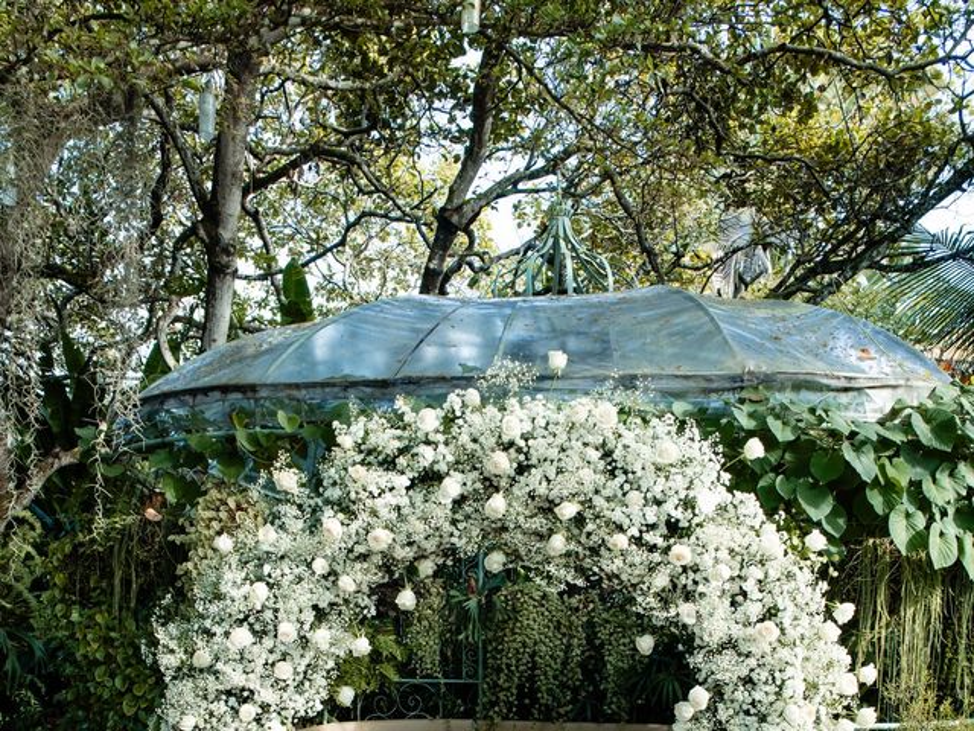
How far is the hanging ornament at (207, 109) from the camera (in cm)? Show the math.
Endpoints: (207, 77), (207, 143)
True size ≈ 37.7 cm
Size in pixels = 143 - 77 = 66 px
Focal length ≈ 1140 px
Depth = focal length × true size / size in pixels = 1140 × 37.7 / 66 = 651.2 cm
